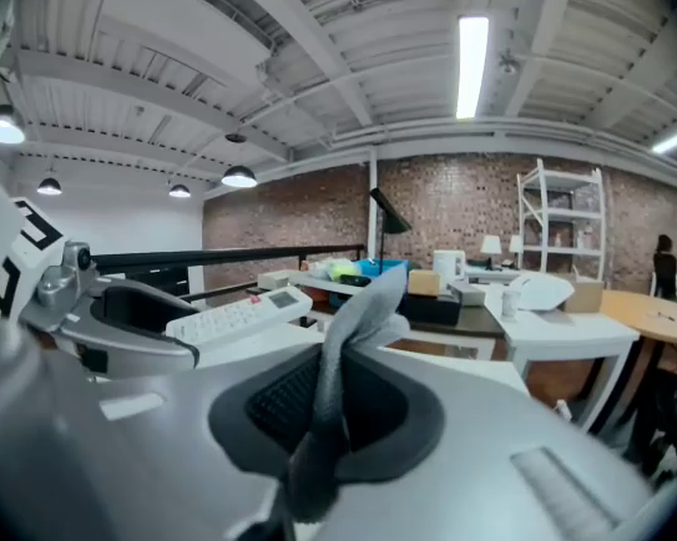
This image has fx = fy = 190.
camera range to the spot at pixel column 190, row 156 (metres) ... 2.91
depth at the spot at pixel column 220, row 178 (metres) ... 4.52
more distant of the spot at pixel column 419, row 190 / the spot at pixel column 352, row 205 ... spot at pixel column 352, row 205
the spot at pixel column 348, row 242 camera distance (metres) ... 2.96
